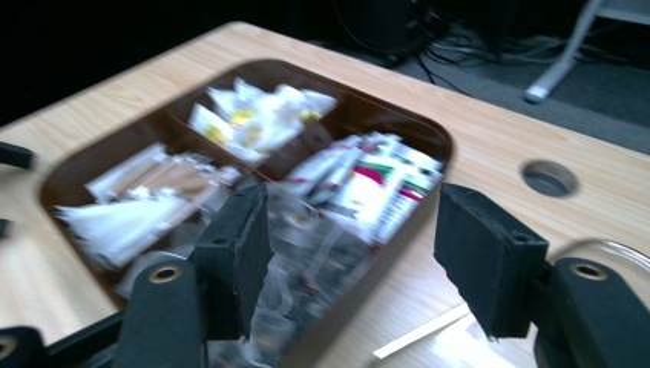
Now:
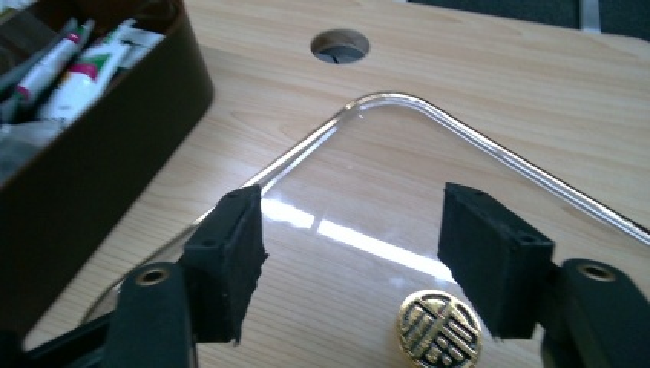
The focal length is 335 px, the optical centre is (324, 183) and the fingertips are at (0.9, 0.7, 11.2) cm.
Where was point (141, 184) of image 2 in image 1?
[385, 268]
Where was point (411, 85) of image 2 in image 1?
[629, 235]
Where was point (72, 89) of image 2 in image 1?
[362, 188]
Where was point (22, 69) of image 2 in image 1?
[326, 166]
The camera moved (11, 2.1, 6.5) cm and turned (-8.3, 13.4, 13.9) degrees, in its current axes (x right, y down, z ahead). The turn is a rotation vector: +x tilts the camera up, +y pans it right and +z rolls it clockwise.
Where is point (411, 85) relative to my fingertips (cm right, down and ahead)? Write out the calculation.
Same point in image 1: (629, 235)
Lens distortion: small
With the camera's turn undone = (629, 235) rotated by (8.3, -13.4, -13.9) degrees = (508, 128)
Shift in x = 508 - 411 = 97 px
Pixels from centre = 508 - 324 = 184 px
Depth = (focal length * move right - pixels from centre * move ahead) / shift = (335 * 11 - 184 * 6.5) / 97 = (3685 - 1196) / 97 = 2489 / 97 = 25.7 cm
Right of the camera = (x - centre x) * depth / focal length = (411 - 324) * 25.7 / 335 = 6.7 cm
Down from the camera = (y - centre y) * depth / focal length = (85 - 183) * 25.7 / 335 = -7.5 cm
Offset = (right, down, depth) - fingertips = (6.7, -7.5, 25.7) - (0.9, 0.7, 11.2) = (5.8, -8.2, 14.5) cm
Would the fingertips close on that exact spot? no
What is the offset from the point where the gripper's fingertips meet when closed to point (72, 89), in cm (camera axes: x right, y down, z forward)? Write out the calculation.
Same point in image 1: (362, 188)
Lens distortion: small
With the camera's turn undone = (362, 188) rotated by (8.3, -13.4, -13.9) degrees = (278, 140)
Shift in x = 278 - 72 = 206 px
Pixels from centre = 278 - 324 = -46 px
Depth = (focal length * move right - pixels from centre * move ahead) / shift = (335 * 11 - (-46) * 6.5) / 206 = (3685 - (-299)) / 206 = 3984 / 206 = 19.3 cm
Right of the camera ≈ -14.7 cm
Down from the camera ≈ -5.5 cm
Offset = (right, down, depth) - fingertips = (-14.7, -5.5, 19.3) - (0.9, 0.7, 11.2) = (-15.6, -6.2, 8.1) cm
Would the fingertips close on that exact spot? no
